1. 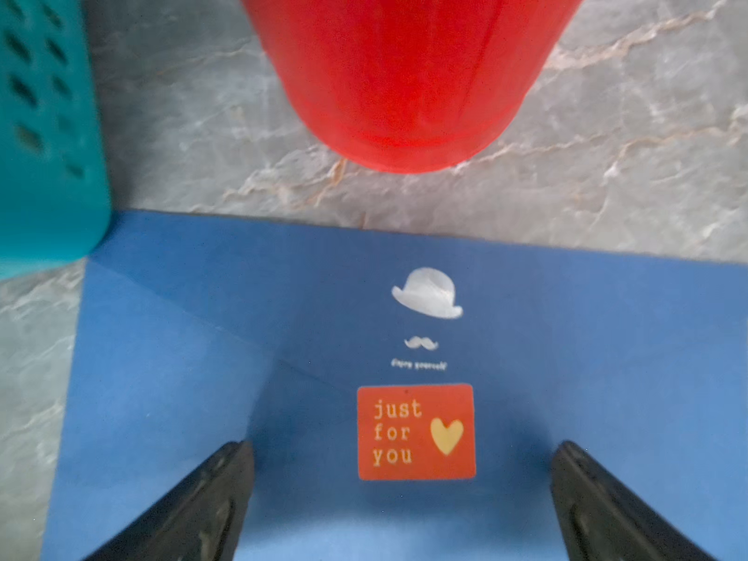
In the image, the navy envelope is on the left.
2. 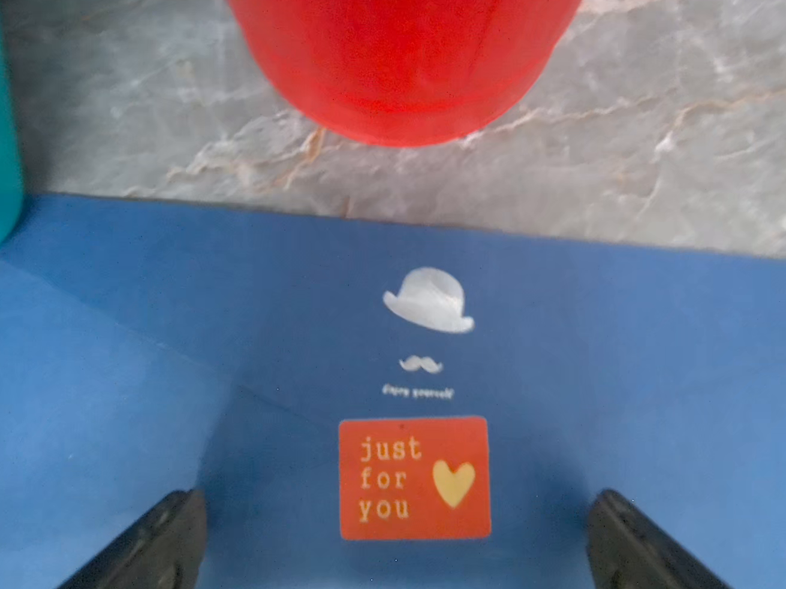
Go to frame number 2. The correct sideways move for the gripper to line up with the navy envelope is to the left.
